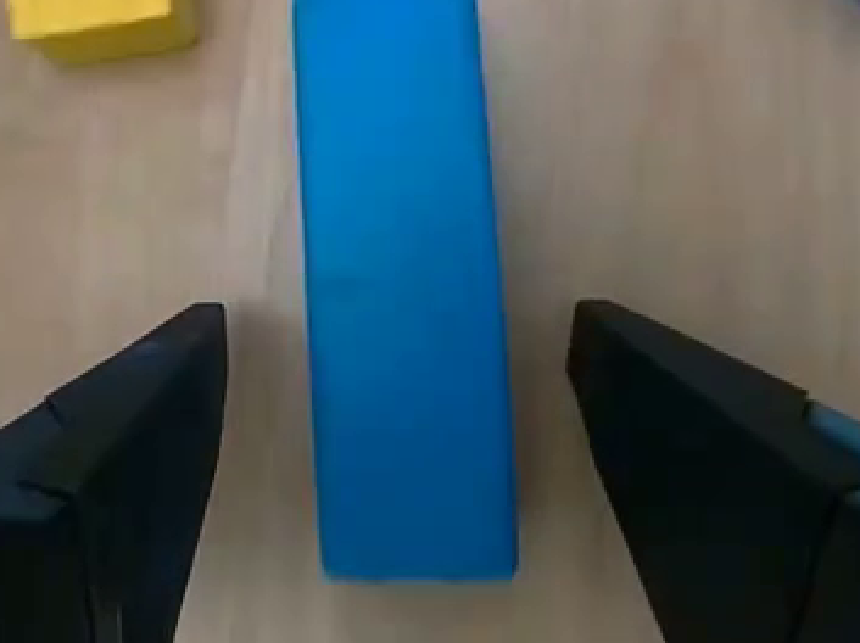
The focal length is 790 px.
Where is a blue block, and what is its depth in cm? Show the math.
Location: (405, 322)
Endpoints: (307, 290), (497, 279)
Size in the image = √((497 - 307)² + (290 - 279)²) = 190 px
Physical size ≈ 2.3 cm
Depth = focal length × physical size / size in the image = 790 × 2.3 / 190 = 9.6 cm
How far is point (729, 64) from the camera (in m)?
0.108
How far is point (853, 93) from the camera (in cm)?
10.5
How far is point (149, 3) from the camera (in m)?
0.105
